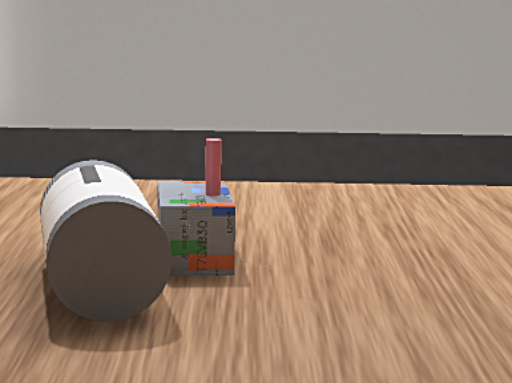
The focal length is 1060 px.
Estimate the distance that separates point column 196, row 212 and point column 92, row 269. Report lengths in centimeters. 10.0
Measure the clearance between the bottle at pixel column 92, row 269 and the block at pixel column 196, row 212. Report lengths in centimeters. 0.5
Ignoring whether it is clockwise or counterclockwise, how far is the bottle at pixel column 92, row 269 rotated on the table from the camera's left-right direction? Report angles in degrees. 77
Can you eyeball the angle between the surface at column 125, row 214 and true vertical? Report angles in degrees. 0
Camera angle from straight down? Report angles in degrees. 78
